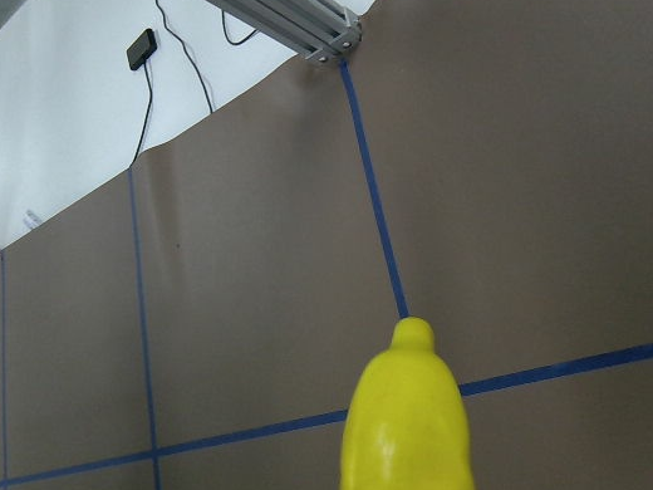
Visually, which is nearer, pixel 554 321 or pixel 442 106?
pixel 554 321

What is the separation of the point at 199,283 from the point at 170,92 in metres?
0.43

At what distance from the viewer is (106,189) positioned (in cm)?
89.7

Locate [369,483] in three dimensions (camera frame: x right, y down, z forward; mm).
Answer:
(10, 57, 141)

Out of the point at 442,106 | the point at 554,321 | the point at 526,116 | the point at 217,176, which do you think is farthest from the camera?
the point at 217,176

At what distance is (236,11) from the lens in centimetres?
53.6

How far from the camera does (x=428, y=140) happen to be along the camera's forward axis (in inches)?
21.61

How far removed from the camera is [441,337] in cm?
51.8

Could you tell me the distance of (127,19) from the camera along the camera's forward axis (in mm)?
1129

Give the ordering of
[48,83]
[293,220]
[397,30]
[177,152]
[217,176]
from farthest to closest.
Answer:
[48,83] → [177,152] → [217,176] → [293,220] → [397,30]

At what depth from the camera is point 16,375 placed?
3.290 ft

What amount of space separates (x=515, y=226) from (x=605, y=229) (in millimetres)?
73

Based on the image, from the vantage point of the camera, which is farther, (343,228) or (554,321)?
(343,228)

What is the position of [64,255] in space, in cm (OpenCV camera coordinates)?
(-41.9, 1.7, 95.1)

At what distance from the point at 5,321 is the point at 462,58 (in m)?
0.92

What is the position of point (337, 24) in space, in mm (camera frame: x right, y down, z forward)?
(11, -226, 585)

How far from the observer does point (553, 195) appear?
46.9 cm

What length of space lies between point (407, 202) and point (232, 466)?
35.6cm

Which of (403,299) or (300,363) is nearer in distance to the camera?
(403,299)

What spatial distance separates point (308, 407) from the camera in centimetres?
60.5

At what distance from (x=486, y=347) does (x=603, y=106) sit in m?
0.22

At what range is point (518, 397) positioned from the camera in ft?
1.54

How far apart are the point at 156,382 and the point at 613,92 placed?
24.59 inches
